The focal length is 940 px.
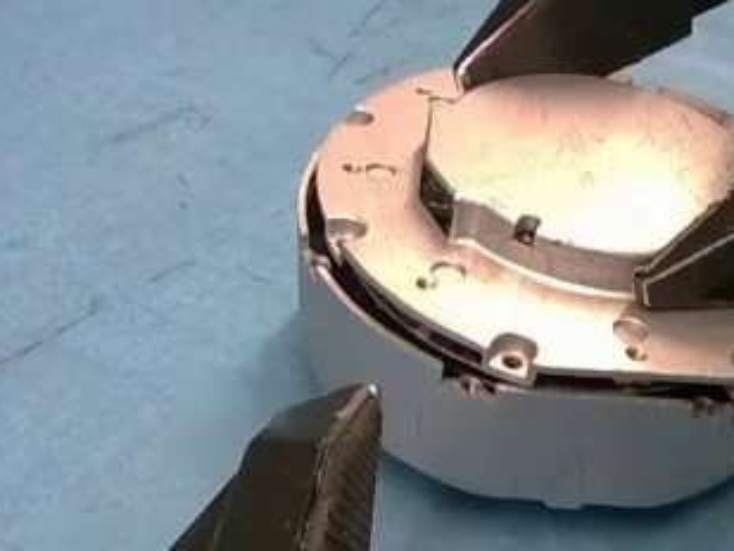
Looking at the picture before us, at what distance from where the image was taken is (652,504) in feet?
0.477

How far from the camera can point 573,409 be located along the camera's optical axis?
130mm

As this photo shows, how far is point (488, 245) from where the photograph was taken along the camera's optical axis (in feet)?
0.479

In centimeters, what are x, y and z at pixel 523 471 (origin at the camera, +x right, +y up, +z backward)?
(2.4, -3.0, -14.1)

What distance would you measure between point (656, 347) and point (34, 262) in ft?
0.425

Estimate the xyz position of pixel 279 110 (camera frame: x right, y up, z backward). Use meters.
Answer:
(-0.023, 0.044, -0.256)

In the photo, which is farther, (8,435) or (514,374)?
(8,435)

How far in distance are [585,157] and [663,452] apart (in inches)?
2.01

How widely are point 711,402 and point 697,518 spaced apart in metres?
0.031

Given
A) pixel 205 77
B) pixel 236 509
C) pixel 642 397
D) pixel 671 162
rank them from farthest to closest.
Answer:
pixel 205 77 > pixel 671 162 > pixel 642 397 > pixel 236 509

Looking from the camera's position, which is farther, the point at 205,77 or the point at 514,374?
the point at 205,77

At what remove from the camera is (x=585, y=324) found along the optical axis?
0.442ft

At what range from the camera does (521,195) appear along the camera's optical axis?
0.146 m

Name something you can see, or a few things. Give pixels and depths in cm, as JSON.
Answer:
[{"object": "motor housing", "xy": [528, 445], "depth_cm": 13.7}, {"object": "lid", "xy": [602, 167], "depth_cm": 15.3}]

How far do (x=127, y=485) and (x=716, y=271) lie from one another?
0.099 metres

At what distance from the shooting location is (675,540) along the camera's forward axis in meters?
0.147

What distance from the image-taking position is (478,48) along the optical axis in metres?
0.173

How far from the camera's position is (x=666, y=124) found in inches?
6.47
